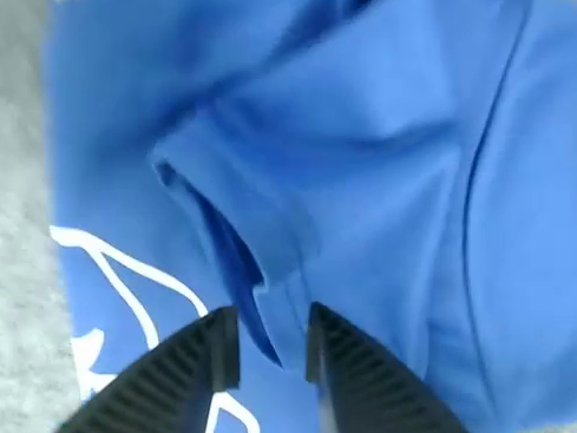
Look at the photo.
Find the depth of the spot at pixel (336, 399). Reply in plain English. The distance between the lens and the spot at pixel (336, 399) is 3.9 inches.
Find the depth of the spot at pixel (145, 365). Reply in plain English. The distance between the lens and the spot at pixel (145, 365) is 4.2 inches.
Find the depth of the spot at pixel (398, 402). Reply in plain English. The distance between the lens and the spot at pixel (398, 402) is 3.8 inches.
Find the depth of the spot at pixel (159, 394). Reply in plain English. The distance between the lens and the spot at pixel (159, 394) is 3.9 inches.
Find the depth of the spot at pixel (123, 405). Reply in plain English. The distance between the lens and the spot at pixel (123, 405) is 3.7 inches.
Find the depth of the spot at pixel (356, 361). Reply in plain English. The distance between the lens and the spot at pixel (356, 361) is 4.4 inches.
